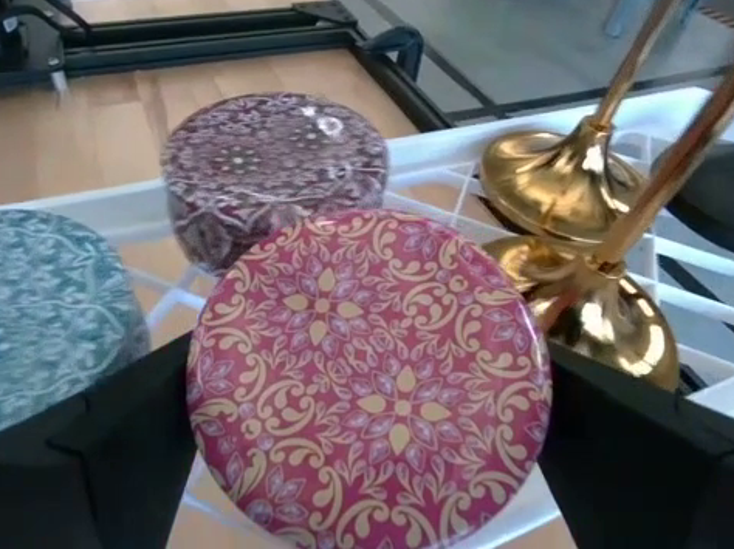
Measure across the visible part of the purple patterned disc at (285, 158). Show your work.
Actual span ≈ 6.1 cm
Edge pixels: (168, 208), (370, 124)
Apparent span = √((370 − 168)² + (208 − 124)²) = 219 px
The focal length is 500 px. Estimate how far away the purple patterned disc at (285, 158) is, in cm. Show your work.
Depth = focal length × actual span ÷ apparent span = 500 × 6.1 ÷ 219 = 13.9 cm
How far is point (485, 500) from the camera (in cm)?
7.7
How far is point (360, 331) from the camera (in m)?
0.09
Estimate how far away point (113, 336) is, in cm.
9.4
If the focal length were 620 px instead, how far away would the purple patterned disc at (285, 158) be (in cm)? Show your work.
Depth = focal length × actual span ÷ apparent span = 620 × 6.1 ÷ 219 = 17.3 cm
